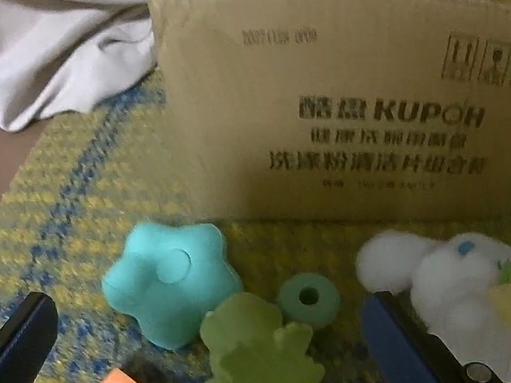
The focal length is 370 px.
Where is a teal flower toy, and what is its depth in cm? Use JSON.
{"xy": [171, 276], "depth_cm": 19.6}
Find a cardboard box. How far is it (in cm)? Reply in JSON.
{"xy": [336, 84], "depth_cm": 16.1}
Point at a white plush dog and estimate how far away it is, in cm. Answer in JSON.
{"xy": [478, 292], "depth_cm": 12.0}
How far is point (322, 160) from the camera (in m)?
0.194
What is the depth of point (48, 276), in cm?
23.2
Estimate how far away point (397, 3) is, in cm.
12.6
